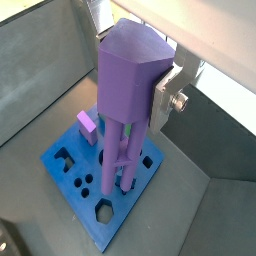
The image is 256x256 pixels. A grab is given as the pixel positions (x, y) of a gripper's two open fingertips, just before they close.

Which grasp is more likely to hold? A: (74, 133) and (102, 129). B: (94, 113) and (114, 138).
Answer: A

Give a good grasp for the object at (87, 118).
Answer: [[77, 136], [96, 122]]

